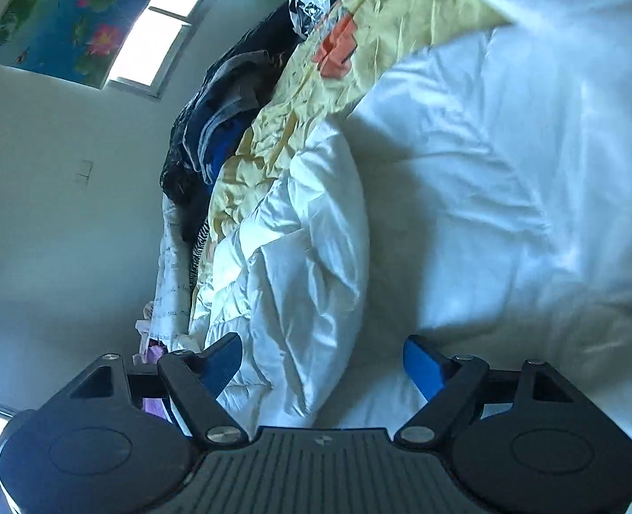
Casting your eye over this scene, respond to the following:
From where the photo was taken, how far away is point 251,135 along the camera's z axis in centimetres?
55.1

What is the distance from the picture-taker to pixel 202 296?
411mm

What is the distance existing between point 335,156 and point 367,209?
0.125 ft

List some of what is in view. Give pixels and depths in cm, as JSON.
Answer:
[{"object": "jacket", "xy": [227, 94], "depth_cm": 54.7}]

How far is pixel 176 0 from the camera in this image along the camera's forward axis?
1.498 meters

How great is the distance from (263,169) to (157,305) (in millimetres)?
877

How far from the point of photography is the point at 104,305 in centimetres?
184.4

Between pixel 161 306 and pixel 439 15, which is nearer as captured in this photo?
pixel 439 15

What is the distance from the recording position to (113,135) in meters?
1.621

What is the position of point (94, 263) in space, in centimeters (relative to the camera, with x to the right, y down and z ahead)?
(-142.0, 3.5, 175.9)

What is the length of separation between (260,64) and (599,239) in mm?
666

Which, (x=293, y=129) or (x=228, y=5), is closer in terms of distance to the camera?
(x=293, y=129)

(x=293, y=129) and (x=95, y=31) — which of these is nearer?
(x=293, y=129)

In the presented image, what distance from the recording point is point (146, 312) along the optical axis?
4.650 ft

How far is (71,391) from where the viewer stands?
0.202ft

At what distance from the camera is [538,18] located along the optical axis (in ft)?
0.340

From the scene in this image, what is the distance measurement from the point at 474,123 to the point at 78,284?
7.539 ft

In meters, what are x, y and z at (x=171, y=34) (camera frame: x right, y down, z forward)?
(-0.924, -1.412, 1.580)
